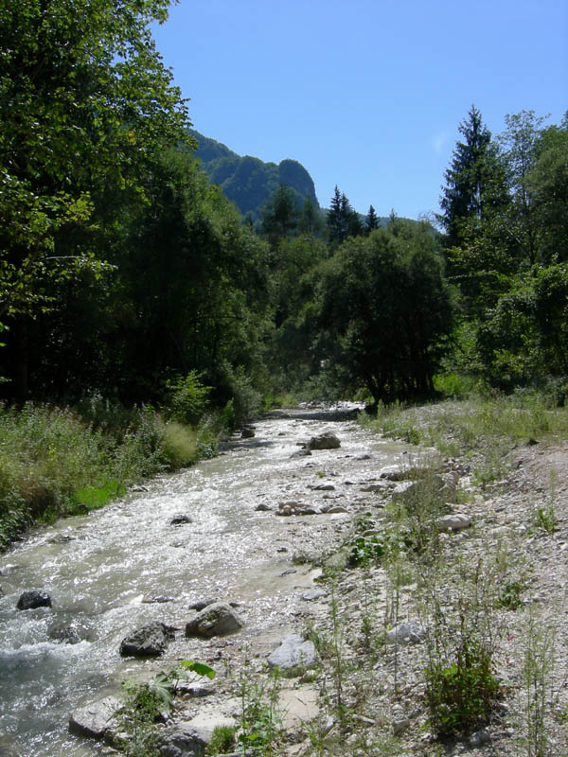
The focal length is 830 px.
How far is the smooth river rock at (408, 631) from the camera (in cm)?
485.0
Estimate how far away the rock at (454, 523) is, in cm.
800.0
